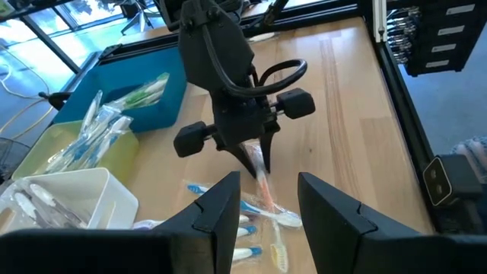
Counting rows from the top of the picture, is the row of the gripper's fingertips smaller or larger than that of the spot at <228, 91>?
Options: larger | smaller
larger

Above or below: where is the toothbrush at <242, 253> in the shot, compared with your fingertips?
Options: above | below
below

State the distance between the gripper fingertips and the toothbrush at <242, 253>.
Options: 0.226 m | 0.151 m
0.226 m

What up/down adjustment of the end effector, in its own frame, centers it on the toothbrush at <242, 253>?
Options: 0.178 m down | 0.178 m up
0.178 m down

